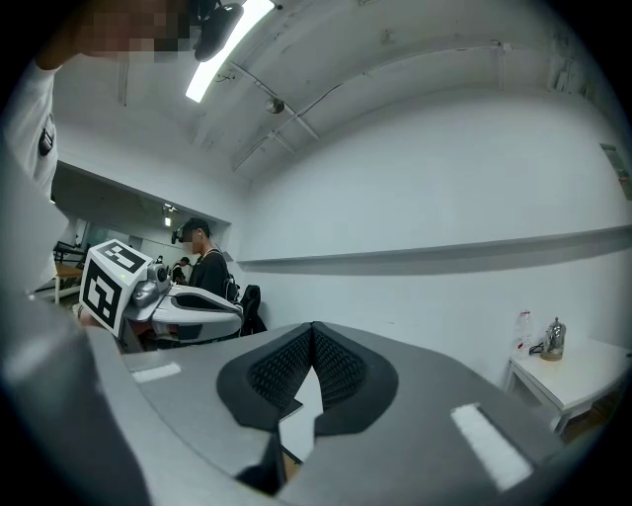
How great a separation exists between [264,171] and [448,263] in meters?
2.828

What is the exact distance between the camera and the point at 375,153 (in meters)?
1.112

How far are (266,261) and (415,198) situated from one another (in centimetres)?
172.1

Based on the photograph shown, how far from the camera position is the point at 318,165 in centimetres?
152.7

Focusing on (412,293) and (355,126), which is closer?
(412,293)

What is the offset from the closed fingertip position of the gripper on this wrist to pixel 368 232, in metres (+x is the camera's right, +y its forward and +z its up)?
(0.384, 0.915, 0.184)

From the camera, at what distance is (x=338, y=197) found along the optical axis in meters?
1.262

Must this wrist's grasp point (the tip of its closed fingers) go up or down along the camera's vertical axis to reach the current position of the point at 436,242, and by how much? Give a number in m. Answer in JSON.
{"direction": "up", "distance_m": 0.103}

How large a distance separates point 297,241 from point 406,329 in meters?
1.164

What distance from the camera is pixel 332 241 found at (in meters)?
1.195

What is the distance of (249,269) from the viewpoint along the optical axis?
2.211m

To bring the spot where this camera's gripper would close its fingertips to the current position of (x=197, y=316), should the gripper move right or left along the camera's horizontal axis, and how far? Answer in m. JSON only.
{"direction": "left", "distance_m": 0.115}

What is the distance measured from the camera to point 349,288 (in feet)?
3.840

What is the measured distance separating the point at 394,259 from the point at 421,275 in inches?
8.48

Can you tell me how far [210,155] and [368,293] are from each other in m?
3.028

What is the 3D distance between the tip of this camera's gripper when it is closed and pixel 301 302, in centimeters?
141.7

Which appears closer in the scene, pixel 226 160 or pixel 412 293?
pixel 412 293

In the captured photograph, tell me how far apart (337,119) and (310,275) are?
5.968 ft

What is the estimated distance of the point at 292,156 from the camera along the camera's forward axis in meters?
1.928

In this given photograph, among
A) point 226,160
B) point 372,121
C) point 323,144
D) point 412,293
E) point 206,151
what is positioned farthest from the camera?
point 226,160

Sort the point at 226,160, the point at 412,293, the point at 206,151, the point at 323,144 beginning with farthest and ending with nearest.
the point at 226,160 > the point at 206,151 > the point at 323,144 > the point at 412,293

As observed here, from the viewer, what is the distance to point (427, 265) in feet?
2.811

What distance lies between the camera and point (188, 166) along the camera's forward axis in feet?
5.571

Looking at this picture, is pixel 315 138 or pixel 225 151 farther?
pixel 225 151

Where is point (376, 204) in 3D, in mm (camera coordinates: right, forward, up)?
(450, 1028, 348)

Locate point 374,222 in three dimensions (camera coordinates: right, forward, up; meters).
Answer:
(0.419, 1.009, 0.201)

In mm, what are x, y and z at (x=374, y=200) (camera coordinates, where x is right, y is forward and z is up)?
(442, 1044, 383)
